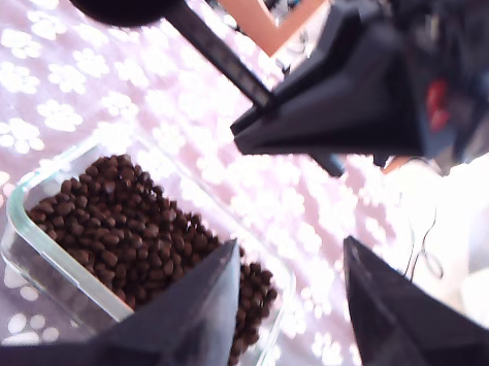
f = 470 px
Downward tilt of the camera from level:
40°
